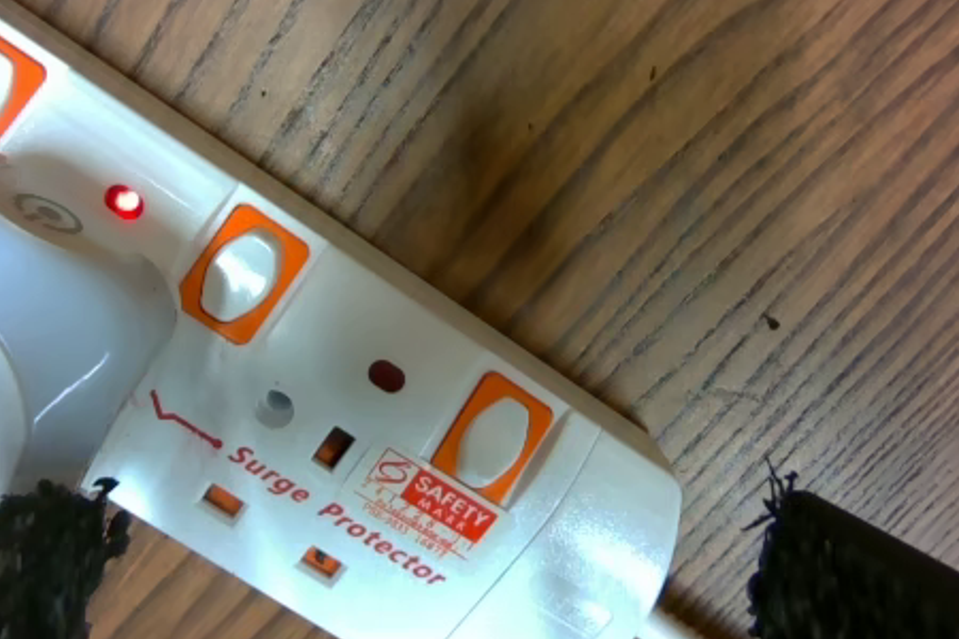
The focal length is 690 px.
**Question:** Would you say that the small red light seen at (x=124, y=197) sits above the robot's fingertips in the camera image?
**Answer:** yes

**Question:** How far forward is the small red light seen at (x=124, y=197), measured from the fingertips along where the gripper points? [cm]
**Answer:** 4.1

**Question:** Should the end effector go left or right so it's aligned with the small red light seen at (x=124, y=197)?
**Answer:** left

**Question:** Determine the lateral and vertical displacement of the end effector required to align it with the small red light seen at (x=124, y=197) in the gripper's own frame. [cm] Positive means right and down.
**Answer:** [-5.4, -3.4]

